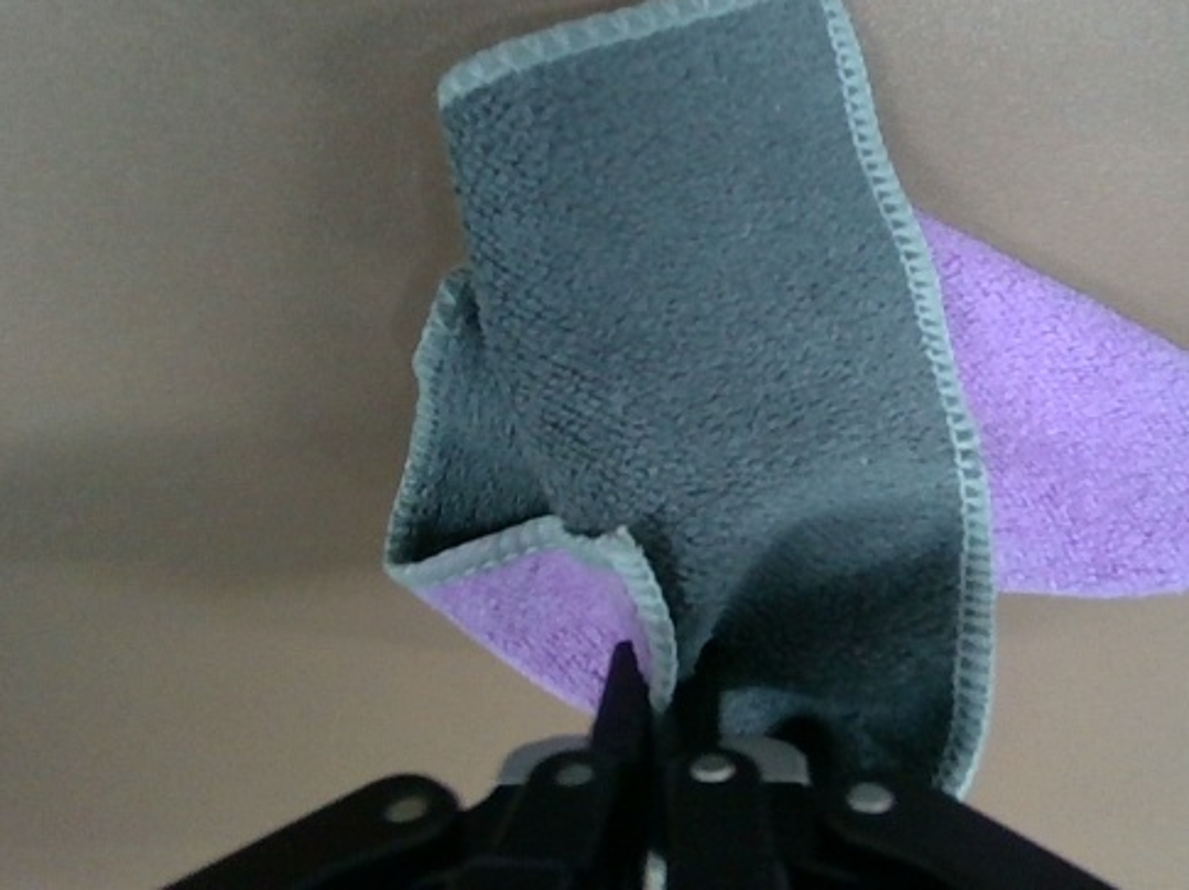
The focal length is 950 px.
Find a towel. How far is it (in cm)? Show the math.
Position in the image: (695, 427)
Endpoints: (429, 317), (958, 379)
Size in pixels = √((958 − 429)² + (379 − 317)²) = 533 px
Actual size ≈ 8.7 cm
Depth = focal length × actual size ÷ size in pixels = 950 × 8.7 ÷ 533 = 15.5 cm
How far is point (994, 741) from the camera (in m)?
0.219
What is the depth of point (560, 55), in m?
0.142
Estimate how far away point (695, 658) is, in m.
0.144
